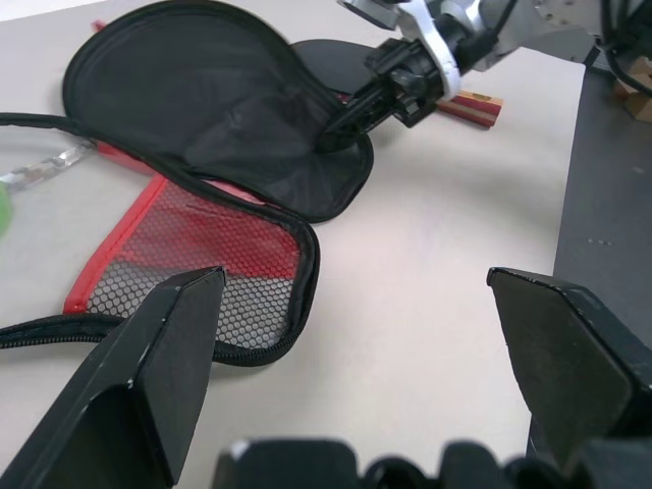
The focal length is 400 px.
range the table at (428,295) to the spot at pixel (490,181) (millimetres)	159
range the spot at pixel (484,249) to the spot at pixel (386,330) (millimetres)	114
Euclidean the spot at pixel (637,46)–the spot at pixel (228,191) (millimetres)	296
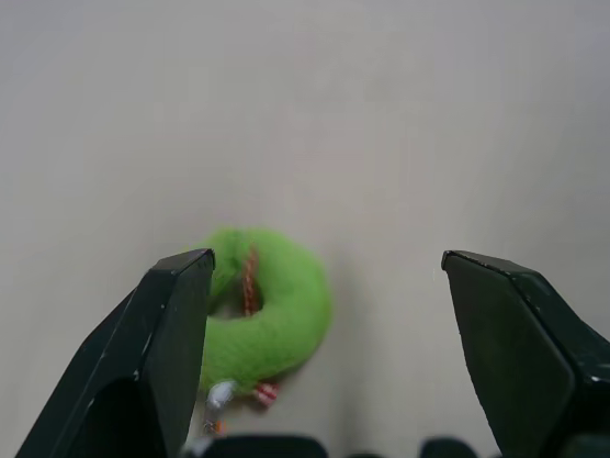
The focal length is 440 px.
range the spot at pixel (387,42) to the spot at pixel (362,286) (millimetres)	154
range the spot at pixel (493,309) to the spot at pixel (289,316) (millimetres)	85
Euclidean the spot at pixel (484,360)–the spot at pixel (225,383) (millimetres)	95
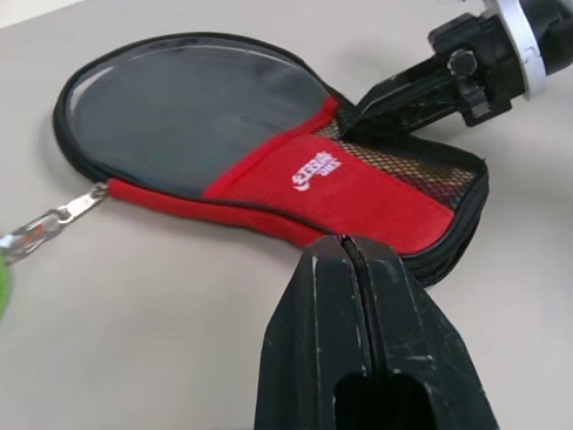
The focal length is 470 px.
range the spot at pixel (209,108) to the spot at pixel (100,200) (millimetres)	95
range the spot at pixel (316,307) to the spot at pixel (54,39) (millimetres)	443
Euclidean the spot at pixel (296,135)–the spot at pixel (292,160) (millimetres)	27
